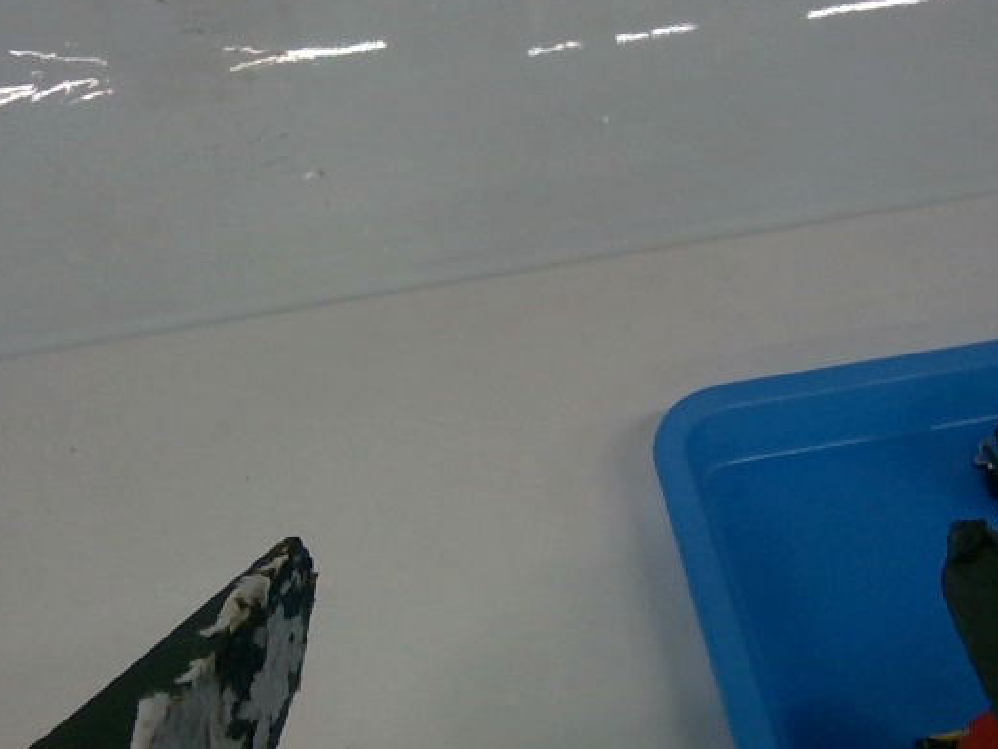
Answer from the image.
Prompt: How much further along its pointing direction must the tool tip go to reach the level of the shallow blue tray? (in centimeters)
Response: About 19.8 cm.

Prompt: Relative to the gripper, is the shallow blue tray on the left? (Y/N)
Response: N

